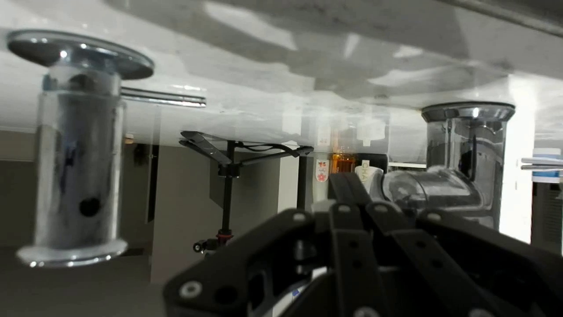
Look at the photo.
Straight-line distance, the spot at pixel column 539, row 17 to the spot at pixel column 40, row 30? Measure in mm. 179 mm.
Straight-line distance, the spot at pixel column 62, row 40 to the spot at pixel column 363, row 37? Measure in mm. 101 mm.
Straight-line distance, the spot at pixel column 74, row 301 to the spot at pixel column 414, row 130? Measure in mm. 3876 mm.
Estimate the camera's range to the spot at pixel column 40, row 30. Measure in mm. 107 mm.
